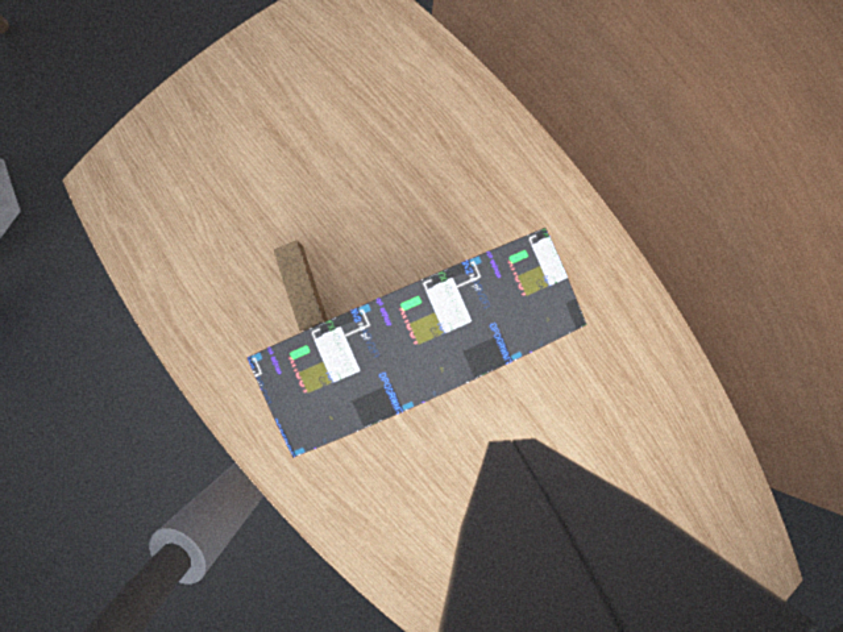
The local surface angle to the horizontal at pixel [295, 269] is 0°.
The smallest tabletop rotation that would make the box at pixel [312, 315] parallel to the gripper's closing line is 72°.
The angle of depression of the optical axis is 86°.
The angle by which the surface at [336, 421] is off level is 0°.
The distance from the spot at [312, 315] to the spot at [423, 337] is 24.4 centimetres.
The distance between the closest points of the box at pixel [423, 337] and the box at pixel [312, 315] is 1.7 centimetres.
